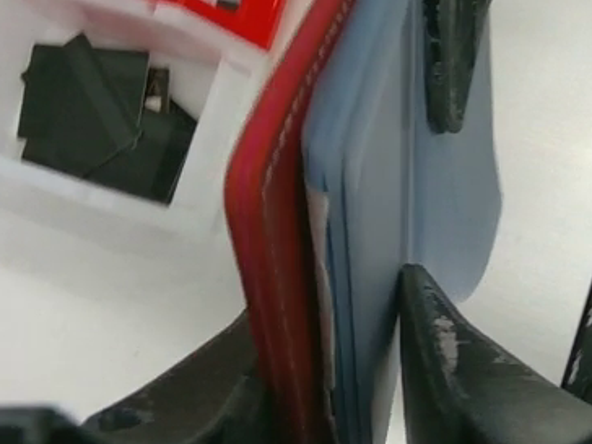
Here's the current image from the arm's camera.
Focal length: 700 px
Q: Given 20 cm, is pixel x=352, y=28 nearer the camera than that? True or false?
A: True.
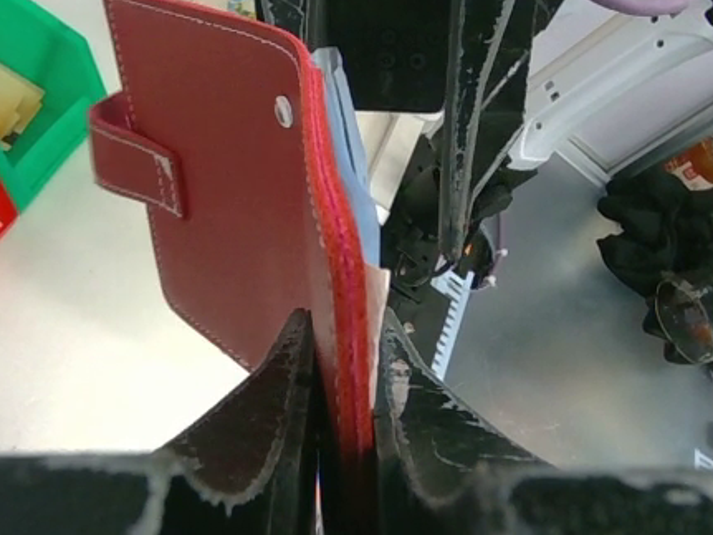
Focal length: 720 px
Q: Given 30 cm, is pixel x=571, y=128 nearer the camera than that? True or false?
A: False.
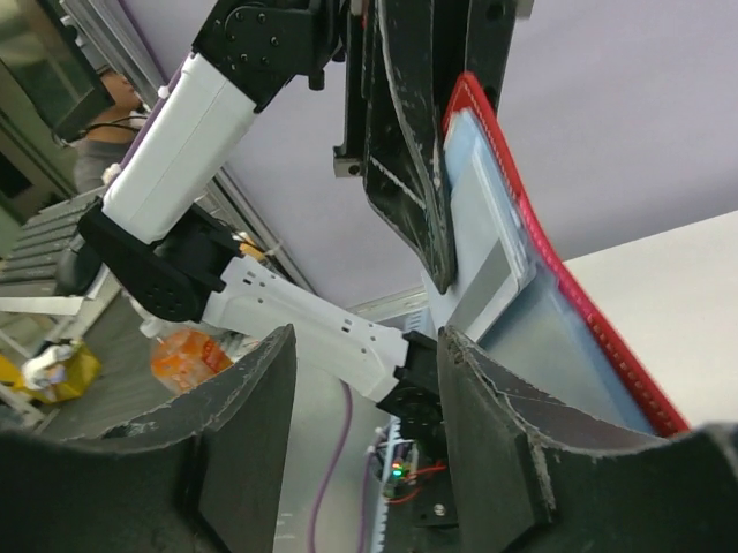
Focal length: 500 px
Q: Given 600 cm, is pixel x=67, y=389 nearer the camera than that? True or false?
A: True.
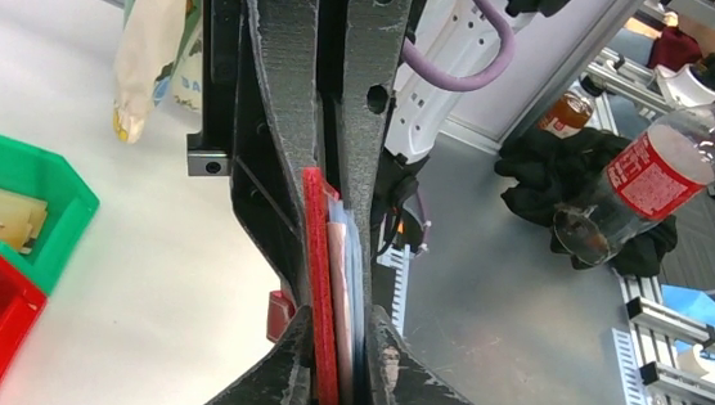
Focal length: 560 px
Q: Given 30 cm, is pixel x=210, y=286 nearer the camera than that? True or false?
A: False.
